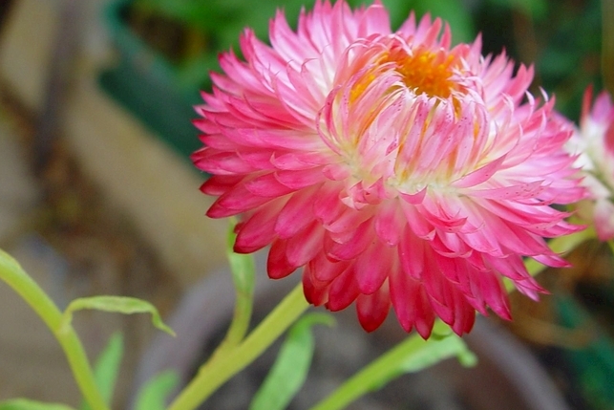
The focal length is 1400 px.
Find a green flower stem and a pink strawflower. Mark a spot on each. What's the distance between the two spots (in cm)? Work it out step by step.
Green flower stem: at (59, 333), depth ≈ 22.2 cm
Pink strawflower: at (387, 167), depth ≈ 20.3 cm
Gap in the image plane ≈ 5.7 cm
Depth gap = 22.2 - 20.3 = 1.9 cm
Total distance = √(gap in the image plane² + depth gap²) = √(5.7² + 1.9²) = 6.0 cm
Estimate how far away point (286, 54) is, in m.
0.215
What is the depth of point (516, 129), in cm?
20.8
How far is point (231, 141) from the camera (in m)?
0.204
